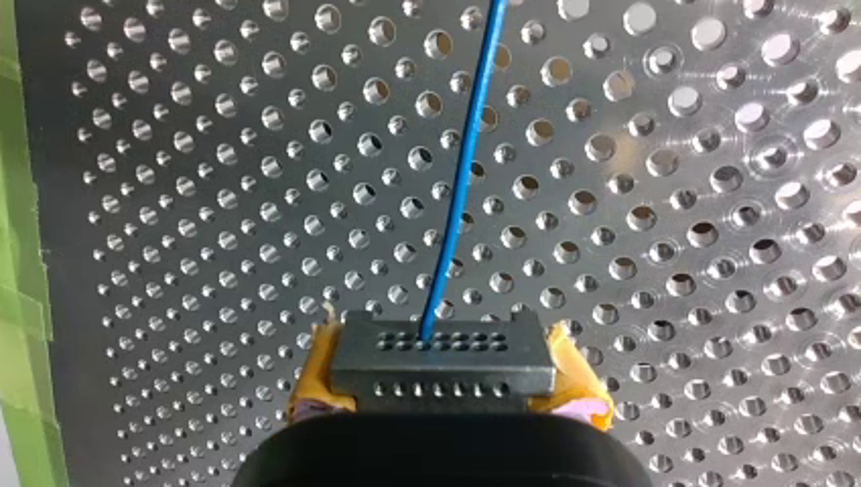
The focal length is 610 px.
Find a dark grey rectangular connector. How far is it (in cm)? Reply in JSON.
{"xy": [474, 370], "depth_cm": 11.3}
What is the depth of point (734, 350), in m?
0.221
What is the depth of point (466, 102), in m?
0.209
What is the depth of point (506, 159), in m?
0.215
